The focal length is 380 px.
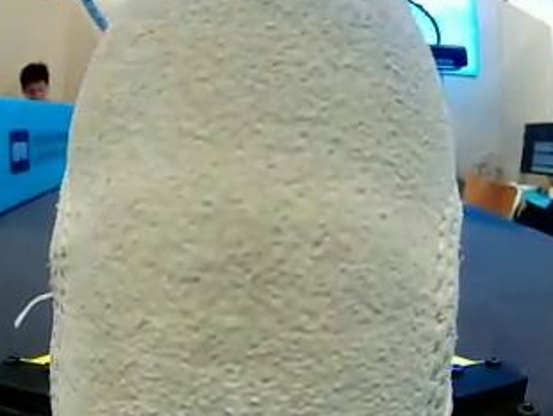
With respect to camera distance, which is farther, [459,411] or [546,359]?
[546,359]

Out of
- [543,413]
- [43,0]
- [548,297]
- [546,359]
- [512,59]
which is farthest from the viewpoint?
[512,59]

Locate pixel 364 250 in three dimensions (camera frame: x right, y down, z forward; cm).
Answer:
(1.0, 0.5, 4.4)

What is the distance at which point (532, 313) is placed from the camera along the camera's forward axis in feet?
0.633

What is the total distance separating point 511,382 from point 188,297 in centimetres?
7.6

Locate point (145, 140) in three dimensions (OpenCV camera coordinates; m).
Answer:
(-0.017, -0.009, 0.045)

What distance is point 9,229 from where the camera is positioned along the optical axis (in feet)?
1.033

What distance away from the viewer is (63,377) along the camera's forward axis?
0.045 metres

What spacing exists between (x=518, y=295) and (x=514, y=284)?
0.066 feet

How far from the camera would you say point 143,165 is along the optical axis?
45mm

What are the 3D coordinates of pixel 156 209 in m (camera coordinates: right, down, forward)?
(-0.014, 0.000, 0.043)

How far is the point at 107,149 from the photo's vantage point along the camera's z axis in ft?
0.151

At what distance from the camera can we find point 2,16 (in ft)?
5.732

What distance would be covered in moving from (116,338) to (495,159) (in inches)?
105.94

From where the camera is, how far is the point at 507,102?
7.216ft

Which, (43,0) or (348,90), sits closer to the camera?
(348,90)

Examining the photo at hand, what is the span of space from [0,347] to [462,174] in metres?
2.438

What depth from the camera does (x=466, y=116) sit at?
210.2cm

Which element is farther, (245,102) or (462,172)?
(462,172)

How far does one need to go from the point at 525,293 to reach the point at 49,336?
11.70 inches

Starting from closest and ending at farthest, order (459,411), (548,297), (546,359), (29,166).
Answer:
(459,411) < (546,359) < (548,297) < (29,166)

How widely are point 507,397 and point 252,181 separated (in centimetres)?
7.7

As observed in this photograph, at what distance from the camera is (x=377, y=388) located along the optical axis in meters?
0.042
